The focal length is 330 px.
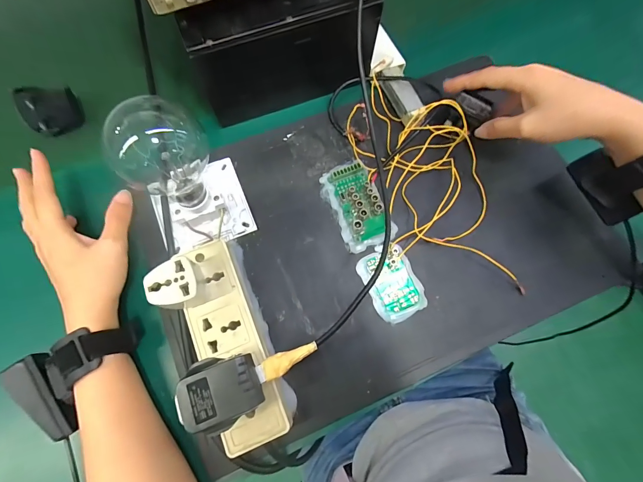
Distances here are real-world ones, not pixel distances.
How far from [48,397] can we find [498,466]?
15.34 inches

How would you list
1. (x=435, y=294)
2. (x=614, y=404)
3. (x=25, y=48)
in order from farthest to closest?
(x=614, y=404) > (x=25, y=48) > (x=435, y=294)

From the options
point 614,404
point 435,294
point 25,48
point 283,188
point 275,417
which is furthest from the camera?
point 614,404

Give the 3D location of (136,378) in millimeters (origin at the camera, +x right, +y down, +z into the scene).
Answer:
(-149, 111, 268)

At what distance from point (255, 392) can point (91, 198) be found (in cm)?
28.1

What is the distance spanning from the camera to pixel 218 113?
35.5 centimetres

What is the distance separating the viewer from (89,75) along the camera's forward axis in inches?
26.54

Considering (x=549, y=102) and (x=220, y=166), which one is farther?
(x=220, y=166)

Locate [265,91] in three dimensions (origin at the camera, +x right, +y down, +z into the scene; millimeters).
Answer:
(-62, -165, 367)

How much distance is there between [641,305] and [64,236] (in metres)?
1.033

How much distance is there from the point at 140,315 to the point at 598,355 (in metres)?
1.024

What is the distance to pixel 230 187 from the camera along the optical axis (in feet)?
1.126

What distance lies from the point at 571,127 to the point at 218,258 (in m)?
0.314

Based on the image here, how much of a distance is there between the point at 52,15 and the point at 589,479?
1596 millimetres

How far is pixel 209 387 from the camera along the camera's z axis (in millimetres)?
212

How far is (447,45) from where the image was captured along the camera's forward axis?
633 mm

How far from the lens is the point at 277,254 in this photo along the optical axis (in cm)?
32.6

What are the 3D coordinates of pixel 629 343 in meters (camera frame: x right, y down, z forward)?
(0.709, 0.235, 0.762)

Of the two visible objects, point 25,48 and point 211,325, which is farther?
point 25,48

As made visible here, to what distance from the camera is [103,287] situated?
0.892 ft

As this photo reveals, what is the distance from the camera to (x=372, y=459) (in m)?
0.387

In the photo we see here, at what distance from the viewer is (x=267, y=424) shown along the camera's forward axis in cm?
25.6

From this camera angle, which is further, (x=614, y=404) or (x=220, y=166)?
(x=614, y=404)
